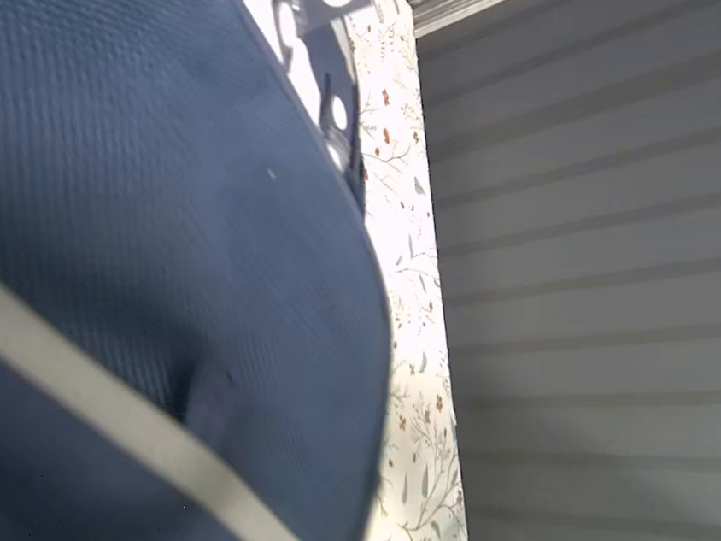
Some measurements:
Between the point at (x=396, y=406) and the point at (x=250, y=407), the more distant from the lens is the point at (x=396, y=406).
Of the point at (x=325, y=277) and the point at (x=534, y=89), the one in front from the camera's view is the point at (x=325, y=277).
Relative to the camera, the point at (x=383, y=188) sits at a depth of 56.5 centimetres.
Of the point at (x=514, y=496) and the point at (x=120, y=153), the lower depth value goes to the point at (x=120, y=153).
